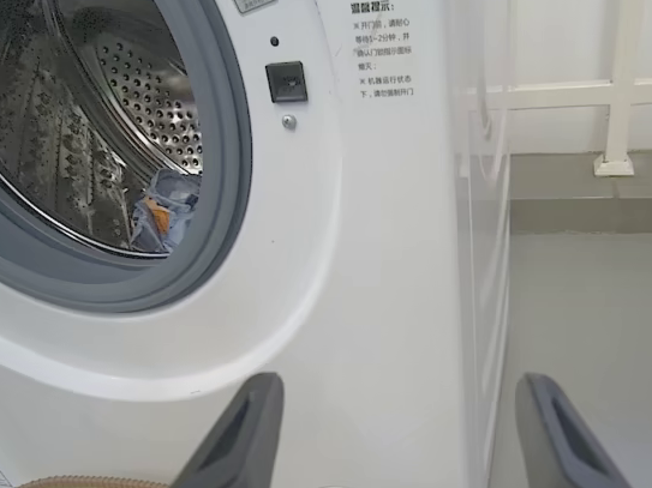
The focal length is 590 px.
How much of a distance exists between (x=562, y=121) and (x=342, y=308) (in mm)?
889

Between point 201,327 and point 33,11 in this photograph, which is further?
point 33,11

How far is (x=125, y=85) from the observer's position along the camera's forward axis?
2.370ft

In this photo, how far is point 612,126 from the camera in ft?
3.331

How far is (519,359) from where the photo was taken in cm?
77.6

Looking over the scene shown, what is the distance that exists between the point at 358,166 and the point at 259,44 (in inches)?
3.44

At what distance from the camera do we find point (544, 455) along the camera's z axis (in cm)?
8.0

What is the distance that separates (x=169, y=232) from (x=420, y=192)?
0.971ft

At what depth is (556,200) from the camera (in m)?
1.017

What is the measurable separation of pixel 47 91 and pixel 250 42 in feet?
1.418

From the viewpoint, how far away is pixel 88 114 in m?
0.717

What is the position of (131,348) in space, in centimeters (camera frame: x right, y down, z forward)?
(-16.3, 9.0, 51.0)

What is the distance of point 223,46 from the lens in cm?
35.3

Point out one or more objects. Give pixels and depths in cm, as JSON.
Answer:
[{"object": "blue bear-print clothes", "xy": [166, 206], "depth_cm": 57.8}, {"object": "washing machine", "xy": [381, 259], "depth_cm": 36.3}]

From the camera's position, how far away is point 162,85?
0.722 metres

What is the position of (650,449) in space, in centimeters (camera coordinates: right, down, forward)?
(36.5, 23.0, 61.0)

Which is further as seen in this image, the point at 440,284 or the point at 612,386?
the point at 612,386

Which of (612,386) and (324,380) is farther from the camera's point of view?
(612,386)
